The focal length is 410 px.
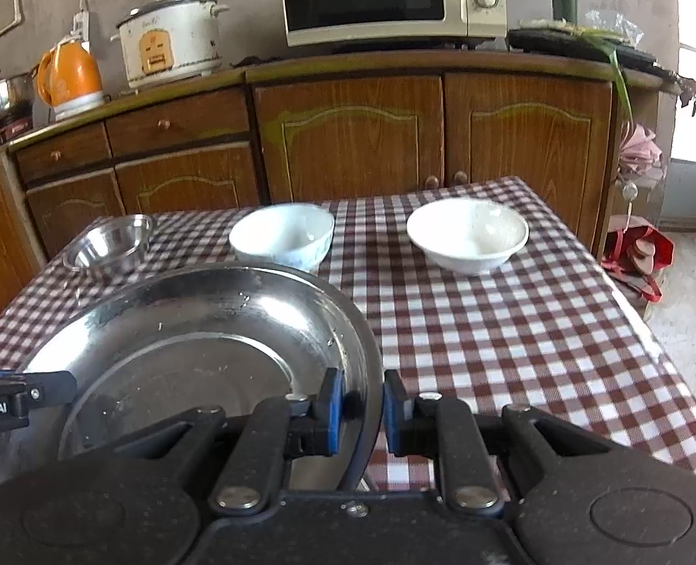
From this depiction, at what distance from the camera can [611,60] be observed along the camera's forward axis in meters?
0.568

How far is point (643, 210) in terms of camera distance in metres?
1.166

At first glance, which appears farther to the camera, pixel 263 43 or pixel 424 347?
pixel 263 43

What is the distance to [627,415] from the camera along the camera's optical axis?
0.270m

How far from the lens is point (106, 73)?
44.87 inches

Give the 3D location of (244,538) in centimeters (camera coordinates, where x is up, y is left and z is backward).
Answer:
(-3.6, 1.5, -4.7)

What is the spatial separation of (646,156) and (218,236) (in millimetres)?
1036

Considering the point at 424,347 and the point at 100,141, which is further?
the point at 100,141

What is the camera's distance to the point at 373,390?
132 millimetres

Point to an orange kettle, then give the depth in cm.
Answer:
[67,73], 81.5 cm

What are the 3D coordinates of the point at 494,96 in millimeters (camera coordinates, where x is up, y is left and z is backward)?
(362, -281, -690)

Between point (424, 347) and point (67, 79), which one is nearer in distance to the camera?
point (424, 347)

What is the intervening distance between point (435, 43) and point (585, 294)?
24.95 inches

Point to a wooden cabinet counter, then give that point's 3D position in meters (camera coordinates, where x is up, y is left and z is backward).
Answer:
(355, 130), at (0.300, -0.013, -0.760)

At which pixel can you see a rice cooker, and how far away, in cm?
[169,38], 77.5 cm

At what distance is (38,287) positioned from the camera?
1.767 ft

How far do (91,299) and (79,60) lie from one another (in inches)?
32.09

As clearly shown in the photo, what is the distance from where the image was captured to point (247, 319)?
0.199m

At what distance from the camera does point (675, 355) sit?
2.725 ft

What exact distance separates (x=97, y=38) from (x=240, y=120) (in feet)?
3.053
